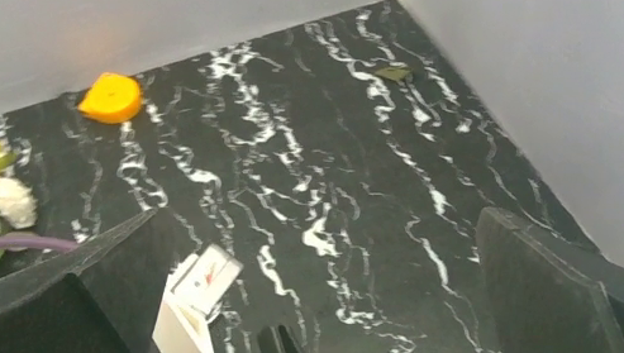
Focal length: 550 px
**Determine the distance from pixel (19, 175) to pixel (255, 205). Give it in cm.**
25.0 centimeters

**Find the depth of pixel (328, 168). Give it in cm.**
57.1 centimeters

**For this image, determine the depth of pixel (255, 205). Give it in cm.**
54.8 centimeters

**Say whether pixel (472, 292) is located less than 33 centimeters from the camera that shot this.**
no

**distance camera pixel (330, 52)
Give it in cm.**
66.7 centimeters

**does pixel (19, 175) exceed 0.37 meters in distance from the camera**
yes

